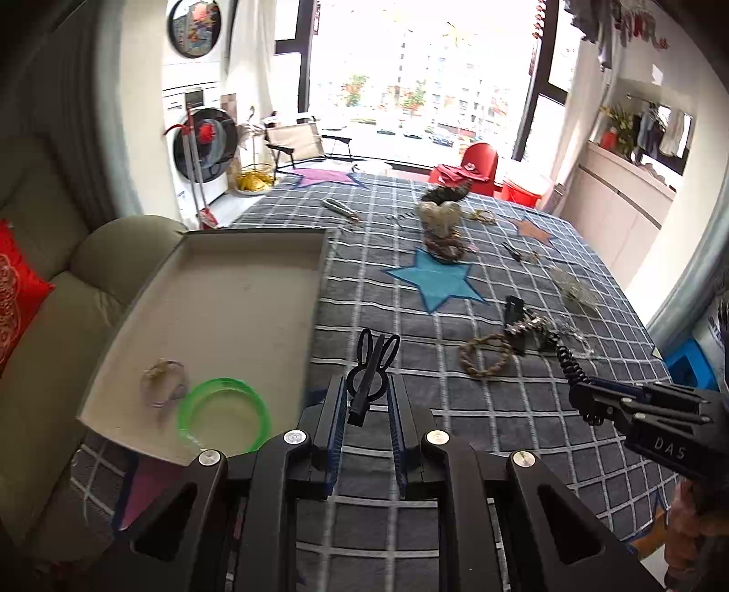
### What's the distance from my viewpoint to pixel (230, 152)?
Approximately 148.9 cm.

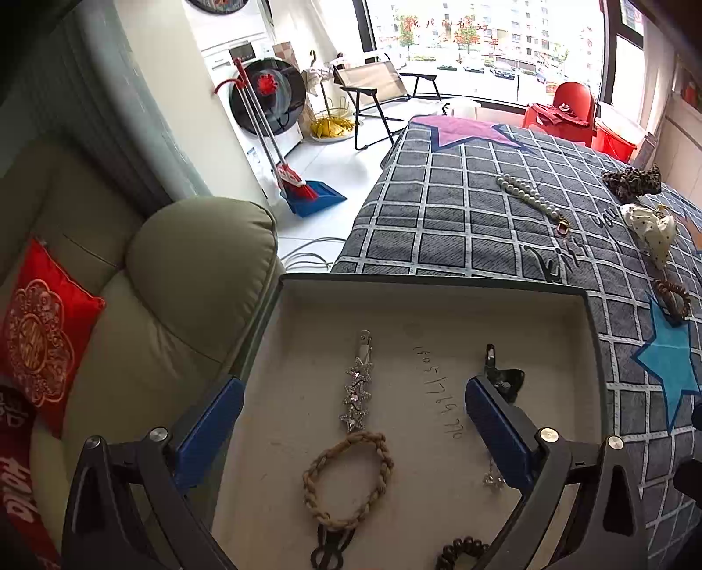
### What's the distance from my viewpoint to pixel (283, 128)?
Approximately 136.4 cm.

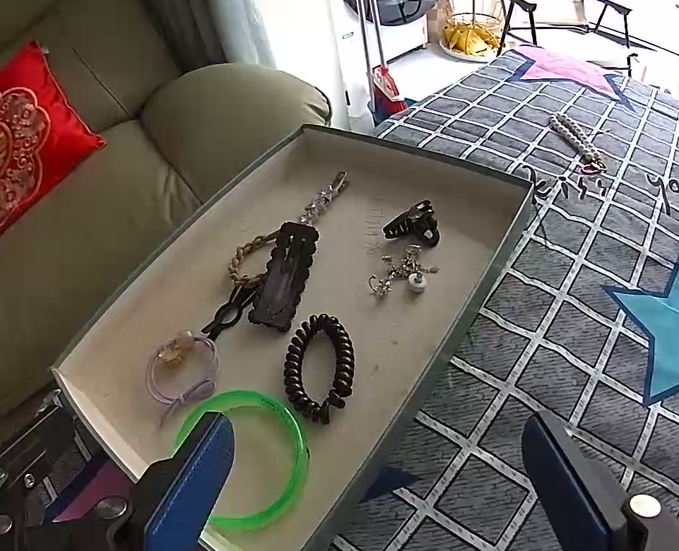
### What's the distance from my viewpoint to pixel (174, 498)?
Approximately 7.7 cm.

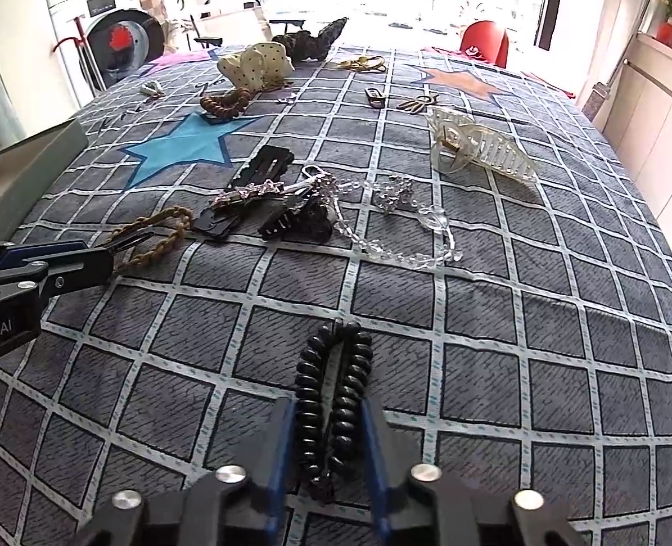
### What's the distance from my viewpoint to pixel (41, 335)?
Approximately 14.2 cm.

